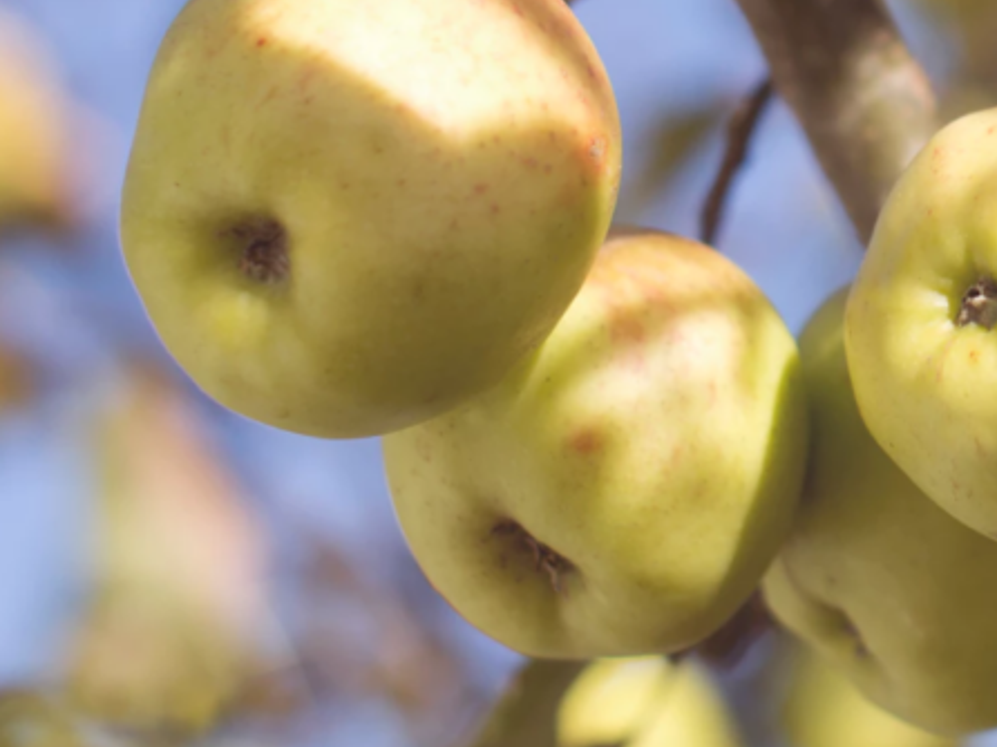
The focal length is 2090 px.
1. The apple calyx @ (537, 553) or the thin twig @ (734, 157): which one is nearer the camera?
The apple calyx.
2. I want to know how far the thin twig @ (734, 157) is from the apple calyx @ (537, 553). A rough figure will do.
Around 10 centimeters.
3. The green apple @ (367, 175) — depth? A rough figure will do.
Around 27 centimeters.
